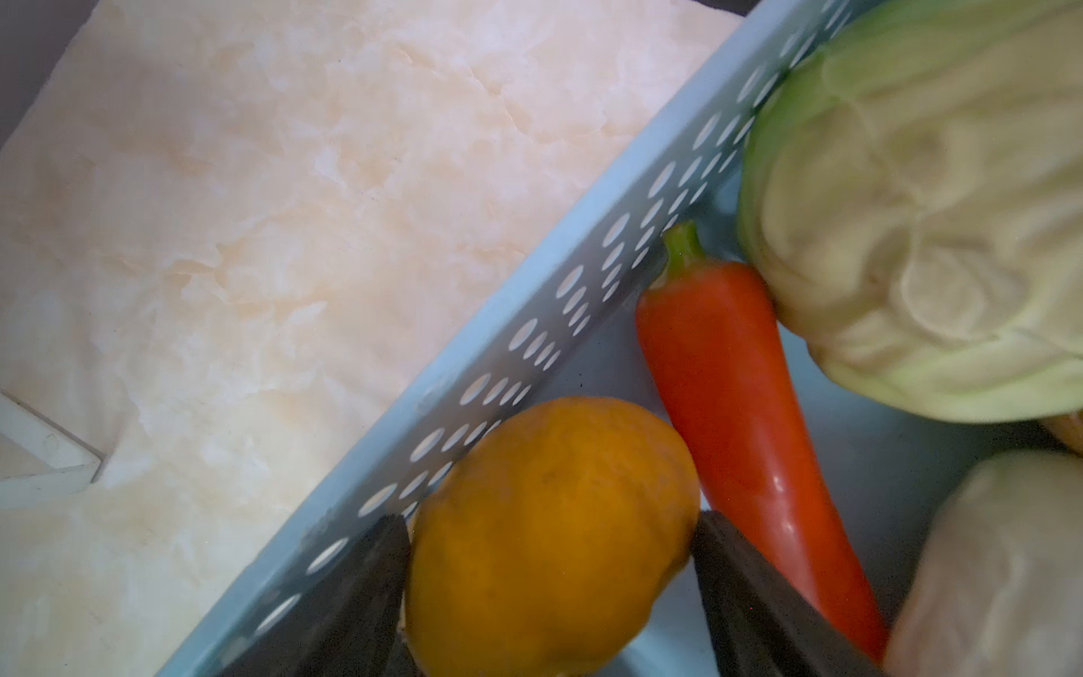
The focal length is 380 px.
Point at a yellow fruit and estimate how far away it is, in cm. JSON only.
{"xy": [554, 527], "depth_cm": 7.8}
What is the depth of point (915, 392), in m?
0.084
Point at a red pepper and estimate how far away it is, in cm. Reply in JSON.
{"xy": [705, 313], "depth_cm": 10.5}
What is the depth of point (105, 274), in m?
0.174
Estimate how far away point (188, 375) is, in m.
0.163
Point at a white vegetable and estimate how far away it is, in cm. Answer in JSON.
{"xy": [990, 619], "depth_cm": 8.4}
